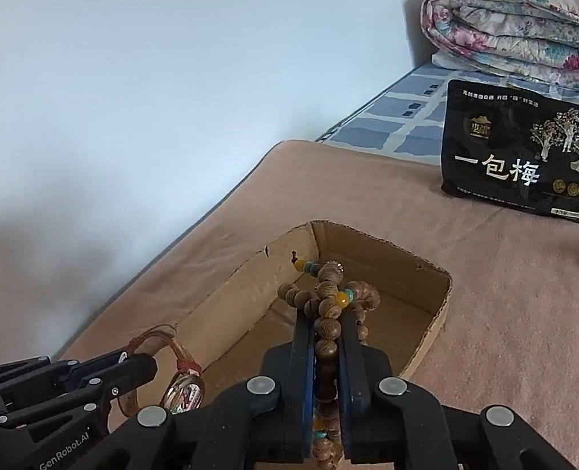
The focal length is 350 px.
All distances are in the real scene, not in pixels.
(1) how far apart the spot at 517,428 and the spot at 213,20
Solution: 54.8 cm
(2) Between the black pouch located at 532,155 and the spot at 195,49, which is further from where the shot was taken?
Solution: the spot at 195,49
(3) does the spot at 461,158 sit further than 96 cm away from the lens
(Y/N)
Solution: N
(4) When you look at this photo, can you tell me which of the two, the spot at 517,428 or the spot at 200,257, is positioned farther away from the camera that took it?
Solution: the spot at 200,257
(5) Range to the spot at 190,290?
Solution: 41.0 cm
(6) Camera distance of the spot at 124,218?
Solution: 43.3 cm
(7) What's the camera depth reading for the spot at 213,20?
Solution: 43.7 cm
